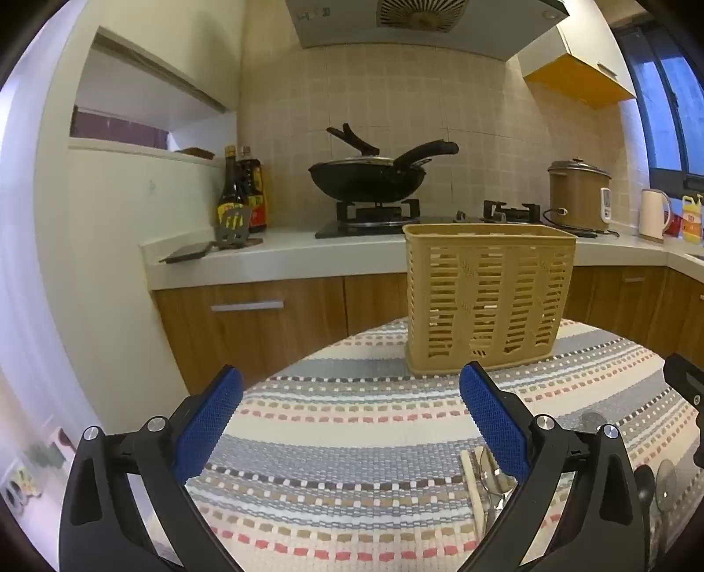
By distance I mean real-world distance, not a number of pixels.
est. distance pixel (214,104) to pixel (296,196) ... 48.9 cm
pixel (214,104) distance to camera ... 70.1 cm
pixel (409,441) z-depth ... 19.1 cm
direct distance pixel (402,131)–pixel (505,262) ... 86.0 cm
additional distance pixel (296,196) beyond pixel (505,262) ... 72.6 cm
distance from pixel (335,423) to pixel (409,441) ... 6.6 cm
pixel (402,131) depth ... 86.2 cm
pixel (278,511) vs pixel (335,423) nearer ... pixel (278,511)
